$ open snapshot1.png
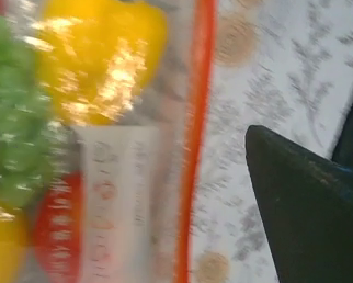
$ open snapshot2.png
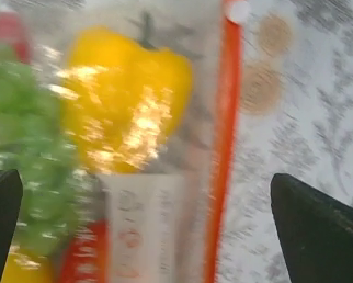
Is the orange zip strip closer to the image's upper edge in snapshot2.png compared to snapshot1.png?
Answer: No.
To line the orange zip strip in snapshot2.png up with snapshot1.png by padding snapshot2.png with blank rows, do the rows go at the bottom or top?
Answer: Bottom.
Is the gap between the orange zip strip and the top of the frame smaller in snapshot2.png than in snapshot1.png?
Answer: No.
